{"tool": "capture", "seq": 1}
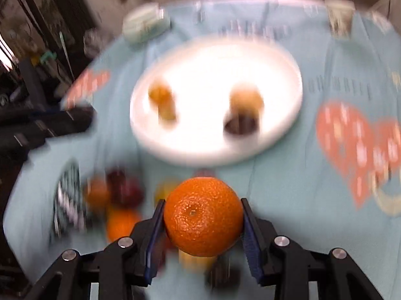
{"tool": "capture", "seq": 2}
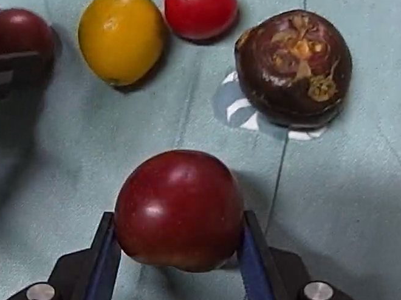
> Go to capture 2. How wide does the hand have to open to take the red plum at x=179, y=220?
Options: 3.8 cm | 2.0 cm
3.8 cm
